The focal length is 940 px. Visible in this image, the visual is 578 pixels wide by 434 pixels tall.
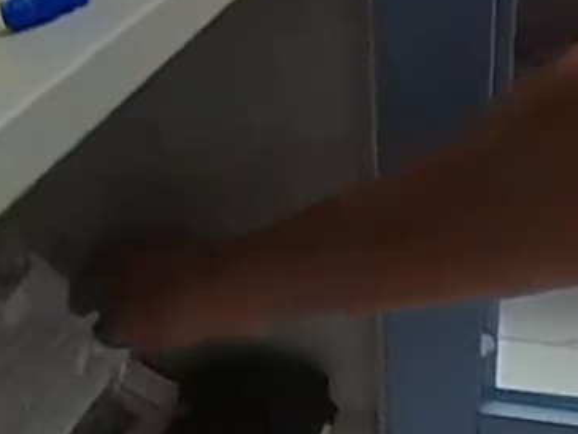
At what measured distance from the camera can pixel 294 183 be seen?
0.68 metres

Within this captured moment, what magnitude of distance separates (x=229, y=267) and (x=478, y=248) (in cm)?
13.5

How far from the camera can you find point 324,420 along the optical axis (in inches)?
25.78

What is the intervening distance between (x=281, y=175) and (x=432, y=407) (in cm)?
19.3

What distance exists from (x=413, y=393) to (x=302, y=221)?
0.744 ft

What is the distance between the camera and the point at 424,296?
1.510 feet

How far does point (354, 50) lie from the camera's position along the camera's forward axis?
23.25 inches

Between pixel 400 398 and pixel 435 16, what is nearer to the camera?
pixel 400 398

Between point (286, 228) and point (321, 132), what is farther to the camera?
point (321, 132)

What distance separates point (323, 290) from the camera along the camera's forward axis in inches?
19.05

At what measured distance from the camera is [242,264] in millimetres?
499

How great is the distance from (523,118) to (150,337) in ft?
0.81

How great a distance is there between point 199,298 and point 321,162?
0.640ft

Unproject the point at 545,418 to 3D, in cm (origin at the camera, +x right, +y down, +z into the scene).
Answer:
(16.6, 13.0, 61.1)

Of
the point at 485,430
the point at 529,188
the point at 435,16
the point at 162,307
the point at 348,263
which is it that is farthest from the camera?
the point at 435,16

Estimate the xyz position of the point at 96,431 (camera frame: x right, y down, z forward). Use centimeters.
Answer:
(-13.8, 15.4, 66.5)

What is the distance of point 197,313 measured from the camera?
1.696ft

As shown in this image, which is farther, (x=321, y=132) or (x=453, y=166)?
(x=321, y=132)

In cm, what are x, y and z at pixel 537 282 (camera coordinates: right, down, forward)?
(11.5, 3.0, 44.1)

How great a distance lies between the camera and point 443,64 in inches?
35.34

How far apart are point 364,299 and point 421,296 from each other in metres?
0.03

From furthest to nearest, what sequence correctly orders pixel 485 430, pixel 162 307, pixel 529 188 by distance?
pixel 485 430
pixel 162 307
pixel 529 188

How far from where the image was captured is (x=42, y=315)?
2.098ft
